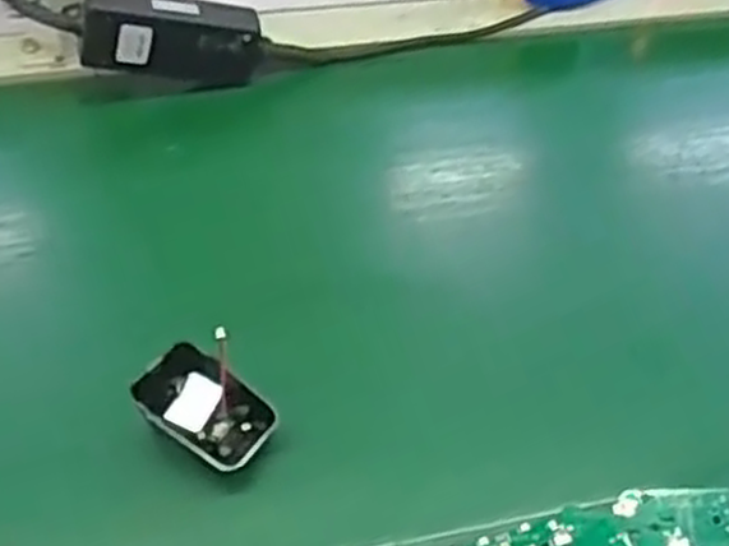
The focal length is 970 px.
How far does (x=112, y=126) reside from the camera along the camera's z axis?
0.760 metres

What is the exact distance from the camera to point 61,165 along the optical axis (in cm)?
75.2

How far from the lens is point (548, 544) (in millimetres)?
476

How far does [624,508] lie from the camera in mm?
487

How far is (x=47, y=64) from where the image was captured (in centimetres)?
74.8

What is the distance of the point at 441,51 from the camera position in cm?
77.6

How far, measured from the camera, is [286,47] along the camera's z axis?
0.720m

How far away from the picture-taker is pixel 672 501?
48.6 cm
